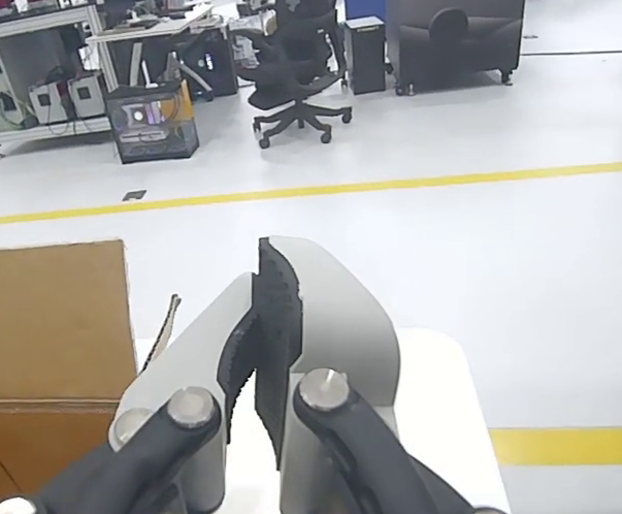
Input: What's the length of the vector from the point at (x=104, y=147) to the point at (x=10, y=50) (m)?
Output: approx 0.91 meters
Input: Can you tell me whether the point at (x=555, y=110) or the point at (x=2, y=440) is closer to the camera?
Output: Should be the point at (x=2, y=440).
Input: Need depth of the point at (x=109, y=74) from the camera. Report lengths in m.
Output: Roughly 3.17 meters from the viewpoint.
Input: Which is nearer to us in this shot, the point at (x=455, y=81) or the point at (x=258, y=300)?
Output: The point at (x=258, y=300) is nearer the lens.
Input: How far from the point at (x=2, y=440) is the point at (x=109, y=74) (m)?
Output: Estimated: 3.30 meters.
